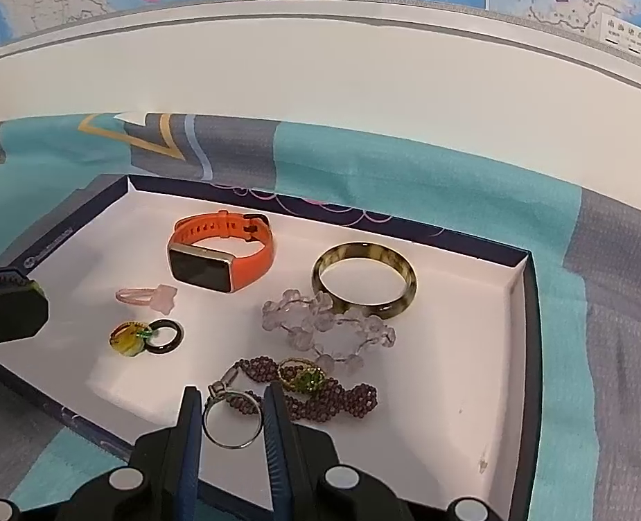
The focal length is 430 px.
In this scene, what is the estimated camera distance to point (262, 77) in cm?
33.8

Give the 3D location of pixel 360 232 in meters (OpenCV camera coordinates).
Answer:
(0.026, -0.018, 0.269)

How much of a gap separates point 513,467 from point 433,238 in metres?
0.143

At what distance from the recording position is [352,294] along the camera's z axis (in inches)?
9.61

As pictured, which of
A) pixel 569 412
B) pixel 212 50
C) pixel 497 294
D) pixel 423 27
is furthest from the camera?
pixel 212 50

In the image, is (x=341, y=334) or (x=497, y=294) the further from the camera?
(x=497, y=294)

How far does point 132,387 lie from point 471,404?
0.544ft

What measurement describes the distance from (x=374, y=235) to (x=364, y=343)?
0.263ft

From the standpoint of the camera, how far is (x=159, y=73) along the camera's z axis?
1.195 ft

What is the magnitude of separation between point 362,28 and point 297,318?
0.222m

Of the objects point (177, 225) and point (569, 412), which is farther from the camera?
point (177, 225)

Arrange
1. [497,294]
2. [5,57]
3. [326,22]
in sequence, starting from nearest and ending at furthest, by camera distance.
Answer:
[497,294], [326,22], [5,57]

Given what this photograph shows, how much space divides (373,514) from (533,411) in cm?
12.2

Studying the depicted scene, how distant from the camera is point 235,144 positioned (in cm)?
35.9

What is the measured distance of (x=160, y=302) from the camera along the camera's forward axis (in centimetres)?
22.8

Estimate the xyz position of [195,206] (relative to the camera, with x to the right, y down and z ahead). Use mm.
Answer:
(-90, -40, 298)

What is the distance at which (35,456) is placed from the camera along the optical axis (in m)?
0.149

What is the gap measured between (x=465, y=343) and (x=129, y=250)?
0.224m

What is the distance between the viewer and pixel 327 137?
33.7 centimetres

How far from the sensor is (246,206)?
28.7 centimetres

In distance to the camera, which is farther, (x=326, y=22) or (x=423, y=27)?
(x=326, y=22)

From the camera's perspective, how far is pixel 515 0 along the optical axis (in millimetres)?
235

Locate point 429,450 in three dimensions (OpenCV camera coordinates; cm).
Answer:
(5.1, 8.1, 16.9)
